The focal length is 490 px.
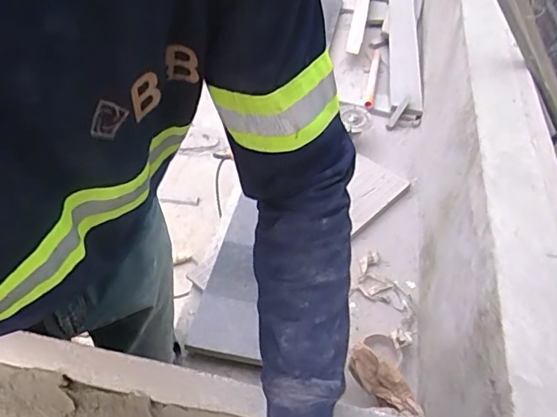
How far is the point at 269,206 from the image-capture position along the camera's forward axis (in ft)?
1.309

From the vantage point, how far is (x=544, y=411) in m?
0.484

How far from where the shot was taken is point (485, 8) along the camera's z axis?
3.750 ft

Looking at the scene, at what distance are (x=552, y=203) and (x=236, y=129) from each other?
565 mm

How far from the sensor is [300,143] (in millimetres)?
354

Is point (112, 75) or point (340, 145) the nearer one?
point (112, 75)

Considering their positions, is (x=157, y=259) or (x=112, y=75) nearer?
(x=112, y=75)

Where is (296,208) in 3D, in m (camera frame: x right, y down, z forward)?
(0.013, 0.001, 0.370)

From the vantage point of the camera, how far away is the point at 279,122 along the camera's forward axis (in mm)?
343

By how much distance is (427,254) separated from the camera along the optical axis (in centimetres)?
102.0

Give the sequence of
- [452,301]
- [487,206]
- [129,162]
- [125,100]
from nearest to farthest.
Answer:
[125,100], [129,162], [487,206], [452,301]

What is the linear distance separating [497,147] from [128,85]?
2.309 feet

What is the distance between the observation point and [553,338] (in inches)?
21.79

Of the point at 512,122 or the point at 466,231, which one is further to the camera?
the point at 512,122

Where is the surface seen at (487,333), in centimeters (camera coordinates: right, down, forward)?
(26.3, 15.8, 60.6)

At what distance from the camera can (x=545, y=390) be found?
502 millimetres

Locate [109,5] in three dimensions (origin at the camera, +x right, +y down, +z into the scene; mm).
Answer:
(-82, -99, 244)

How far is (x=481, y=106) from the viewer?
903 millimetres

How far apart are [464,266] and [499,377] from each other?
0.249 m

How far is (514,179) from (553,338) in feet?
0.949

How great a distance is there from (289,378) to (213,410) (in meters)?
0.140

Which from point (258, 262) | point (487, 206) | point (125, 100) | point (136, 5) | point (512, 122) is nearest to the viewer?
point (136, 5)

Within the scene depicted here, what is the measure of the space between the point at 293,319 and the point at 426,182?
3.168 feet
